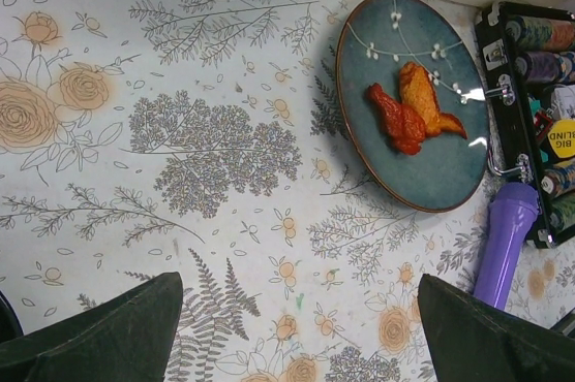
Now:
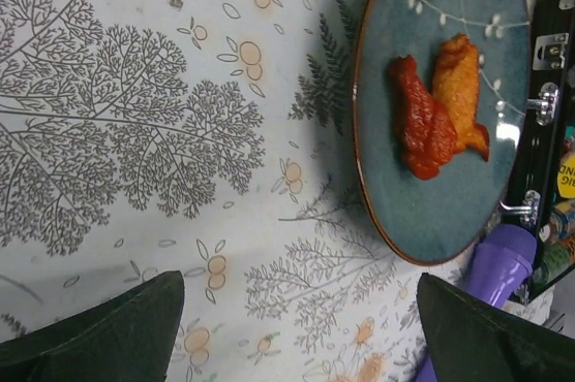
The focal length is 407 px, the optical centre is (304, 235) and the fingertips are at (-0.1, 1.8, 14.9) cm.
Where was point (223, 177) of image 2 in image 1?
[281, 172]
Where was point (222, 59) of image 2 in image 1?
[267, 111]
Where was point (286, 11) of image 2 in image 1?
[295, 80]
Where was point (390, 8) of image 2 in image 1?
[354, 61]
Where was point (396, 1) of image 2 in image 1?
[357, 56]
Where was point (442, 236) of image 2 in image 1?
[443, 194]
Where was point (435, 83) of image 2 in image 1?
[402, 94]
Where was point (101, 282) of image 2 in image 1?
[229, 232]
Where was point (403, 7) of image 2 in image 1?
[364, 58]
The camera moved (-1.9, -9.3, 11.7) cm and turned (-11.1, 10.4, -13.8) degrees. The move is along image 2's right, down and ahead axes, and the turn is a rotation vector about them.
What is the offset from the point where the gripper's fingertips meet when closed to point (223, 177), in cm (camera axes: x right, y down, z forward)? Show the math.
Same point in image 1: (281, 172)
Lens distortion: small
Corrected for the turn = (281, 172) rotated by (11.1, -10.4, 13.8) degrees = (230, 72)
Shift in y = 72 - 177 = -105 px
Pixels from centre = 72 - 235 = -163 px
Depth = (focal length * move down - pixels from centre * move ahead) / shift = (407 * (-9.3) - (-163) * 11.7) / (-105) = (-3785.1 - (-1907.1)) / (-105) = -1878 / (-105) = 17.9 cm
Right of the camera = (x - centre x) * depth / focal length = (223 - 304) * 17.9 / 407 = -3.6 cm
Down from the camera = (y - centre y) * depth / focal length = (177 - 235) * 17.9 / 407 = -2.6 cm
From the fingertips = (right, down, depth) - fingertips = (-3.6, -2.6, 17.9) - (-0.1, 1.8, 14.9) = (-3.5, -4.4, 3.0) cm
Would closing now pinch that exact spot? no
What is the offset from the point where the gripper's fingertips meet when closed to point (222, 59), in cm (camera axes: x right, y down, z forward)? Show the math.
Same point in image 1: (267, 111)
Lens distortion: small
Corrected for the turn = (267, 111) rotated by (11.1, -10.4, 13.8) degrees = (229, -2)
Shift in y = -2 - 59 = -61 px
Pixels from centre = -2 - 235 = -237 px
Depth = (focal length * move down - pixels from centre * move ahead) / shift = (407 * (-9.3) - (-237) * 11.7) / (-61) = (-3785.1 - (-2772.9)) / (-61) = -1012.2 / (-61) = 16.6 cm
Right of the camera = (x - centre x) * depth / focal length = (222 - 304) * 16.6 / 407 = -3.3 cm
Down from the camera = (y - centre y) * depth / focal length = (59 - 235) * 16.6 / 407 = -7.2 cm
From the fingertips = (right, down, depth) - fingertips = (-3.3, -7.2, 16.6) - (-0.1, 1.8, 14.9) = (-3.2, -9.0, 1.7) cm
Would closing now pinch that exact spot? no
